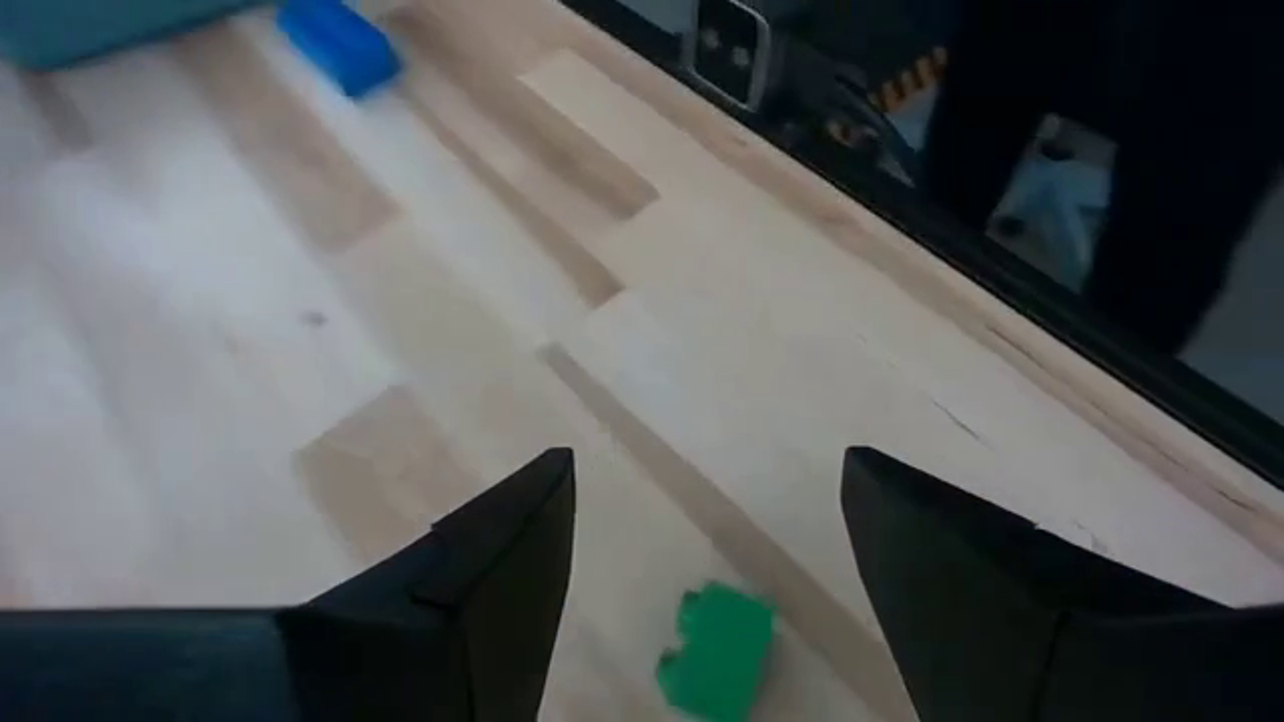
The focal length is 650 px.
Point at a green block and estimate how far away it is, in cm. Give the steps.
Position in the image: (717, 648)
Endpoints: (676, 640), (765, 671)
Size in the image = sqrt((765 - 676)^2 + (671 - 640)^2) = 94 px
Physical size ≈ 2.4 cm
Depth = focal length * physical size / size in the image = 650 * 2.4 / 94 = 16.6 cm
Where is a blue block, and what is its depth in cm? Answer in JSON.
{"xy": [338, 47], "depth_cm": 32.2}
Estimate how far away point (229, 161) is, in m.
0.313
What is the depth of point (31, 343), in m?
0.266
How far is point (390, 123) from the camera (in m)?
0.319
